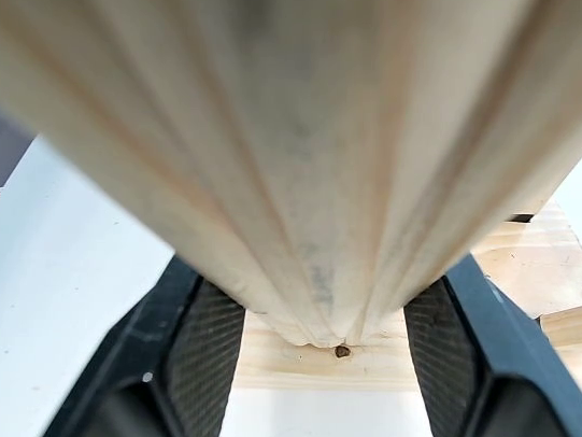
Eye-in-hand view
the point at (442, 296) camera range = 6.2 cm.
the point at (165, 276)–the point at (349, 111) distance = 5.1 cm.
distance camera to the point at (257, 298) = 7.3 cm.
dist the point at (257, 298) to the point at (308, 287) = 1.3 cm.
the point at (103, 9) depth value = 3.7 cm.
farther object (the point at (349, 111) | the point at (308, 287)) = The point at (308, 287).
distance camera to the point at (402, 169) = 4.6 cm.
